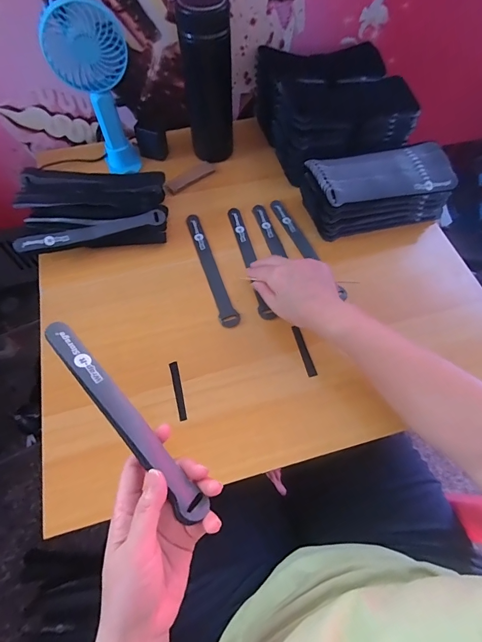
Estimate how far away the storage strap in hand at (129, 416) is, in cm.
28.5
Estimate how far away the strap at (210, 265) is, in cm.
49.0
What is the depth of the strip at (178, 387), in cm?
40.7
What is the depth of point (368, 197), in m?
0.468
